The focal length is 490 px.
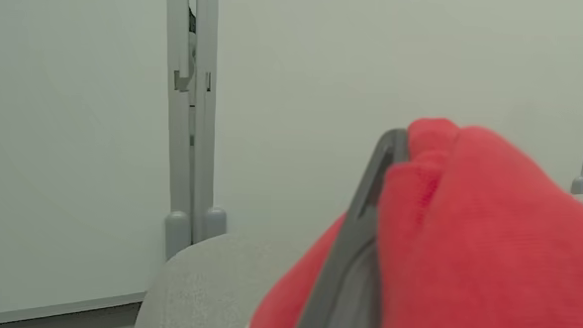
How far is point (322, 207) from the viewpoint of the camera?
3.411 ft

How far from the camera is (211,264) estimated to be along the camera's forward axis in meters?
0.60

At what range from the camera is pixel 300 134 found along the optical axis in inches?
38.48

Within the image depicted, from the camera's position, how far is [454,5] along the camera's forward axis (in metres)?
0.95

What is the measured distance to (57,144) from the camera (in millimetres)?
895

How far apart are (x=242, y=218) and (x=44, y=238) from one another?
1.081 feet

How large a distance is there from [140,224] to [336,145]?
0.39 m

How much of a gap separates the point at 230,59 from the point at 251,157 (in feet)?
0.63

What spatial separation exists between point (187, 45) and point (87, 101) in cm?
18.4

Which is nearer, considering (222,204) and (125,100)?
(125,100)

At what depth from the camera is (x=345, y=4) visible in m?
0.91

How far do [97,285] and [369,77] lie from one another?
63.0cm

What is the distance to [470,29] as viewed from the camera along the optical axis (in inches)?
38.54

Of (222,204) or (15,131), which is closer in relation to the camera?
(15,131)

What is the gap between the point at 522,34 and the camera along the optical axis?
1.01 meters

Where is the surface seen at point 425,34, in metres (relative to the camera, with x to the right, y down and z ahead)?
(0.273, -0.268, 0.961)

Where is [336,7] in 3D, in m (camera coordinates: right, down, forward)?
(0.082, -0.298, 0.907)

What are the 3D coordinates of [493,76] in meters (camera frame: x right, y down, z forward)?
(0.454, -0.193, 1.029)

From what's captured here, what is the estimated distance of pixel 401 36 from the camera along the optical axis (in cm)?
95.1

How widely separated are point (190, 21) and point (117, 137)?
0.23 meters
